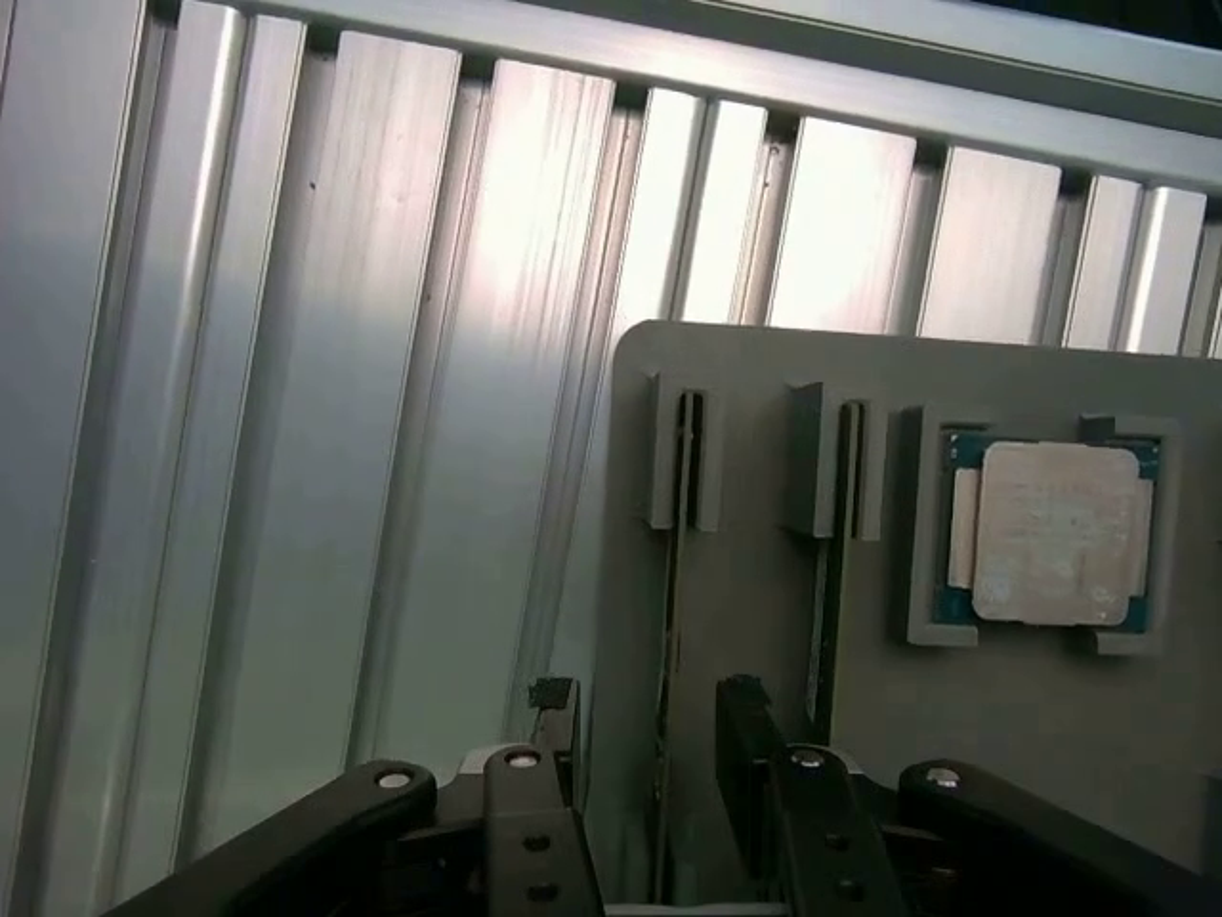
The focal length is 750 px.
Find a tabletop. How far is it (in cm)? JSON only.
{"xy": [384, 383], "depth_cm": 19.3}
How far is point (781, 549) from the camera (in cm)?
18.8
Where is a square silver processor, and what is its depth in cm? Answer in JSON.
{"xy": [1054, 533], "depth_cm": 17.7}
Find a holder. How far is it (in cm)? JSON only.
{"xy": [755, 575], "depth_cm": 18.8}
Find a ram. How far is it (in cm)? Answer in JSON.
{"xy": [669, 612], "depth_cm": 17.7}
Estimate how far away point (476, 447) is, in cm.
19.4
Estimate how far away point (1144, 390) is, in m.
0.192
